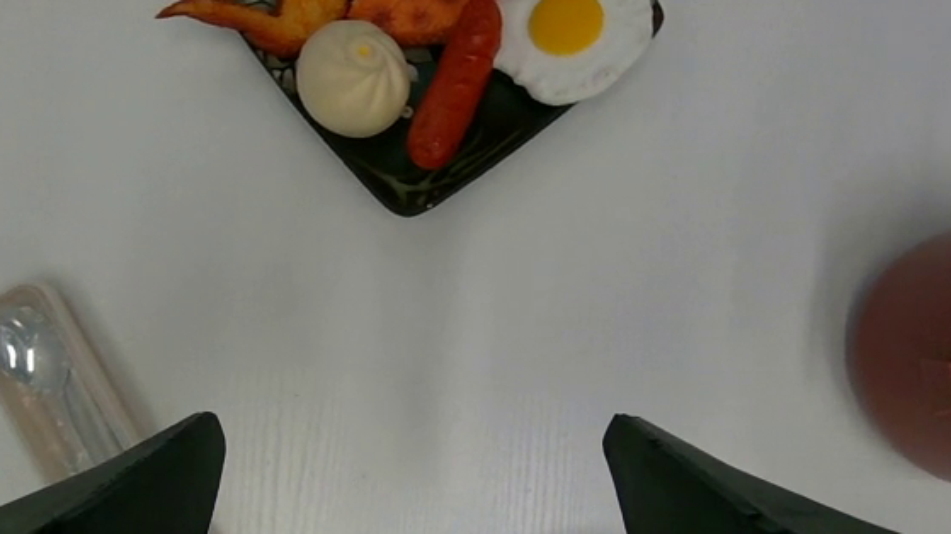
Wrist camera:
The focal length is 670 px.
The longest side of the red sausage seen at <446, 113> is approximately 10 cm.
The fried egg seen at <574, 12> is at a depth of 35 cm.
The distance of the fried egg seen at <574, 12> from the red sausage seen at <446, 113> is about 9 cm.
